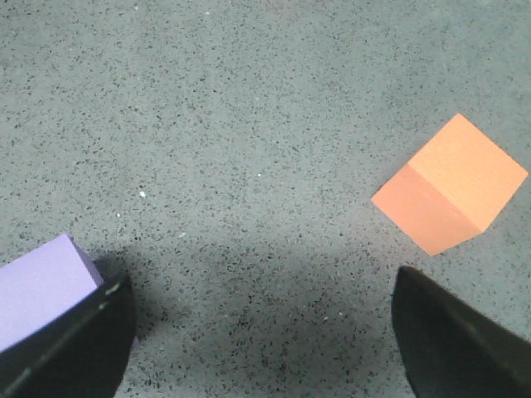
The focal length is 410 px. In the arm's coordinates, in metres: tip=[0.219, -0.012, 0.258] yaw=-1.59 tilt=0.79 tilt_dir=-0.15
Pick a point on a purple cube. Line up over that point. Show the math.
Purple cube: at (41, 286)
Spot straight below the gripper: (243, 340)
Error right in the image ~ -0.098 m
Error up in the image ~ 0.021 m
Image right, in the arm's axes = (cos(yaw), sin(yaw)) = (cos(-1.59), sin(-1.59)) = (-0.019, -1.000)
Image up, in the arm's axes = (-sin(yaw), cos(yaw)) = (1.000, -0.019)
Move = error right * image right + error up * image up = -0.098 * (-0.019, -1.000) + 0.021 * (1.000, -0.019) = (0.023, 0.098) m
Target = tip + move = (0.219, -0.012) + (0.023, 0.098) = (0.242, 0.086) m
Distance to move = sqrt(0.023**2 + 0.098**2) = 0.101 m
Lined up already (within 0.02 m)? 0.101 >= 0.02, so no
